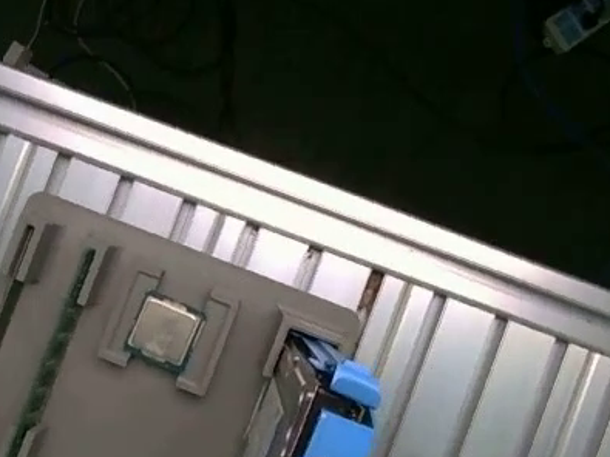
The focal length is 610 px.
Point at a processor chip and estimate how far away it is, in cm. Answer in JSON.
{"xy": [167, 326], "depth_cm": 34.4}
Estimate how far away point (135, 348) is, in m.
0.34
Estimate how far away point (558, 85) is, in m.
1.21
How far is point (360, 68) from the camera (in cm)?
120.0
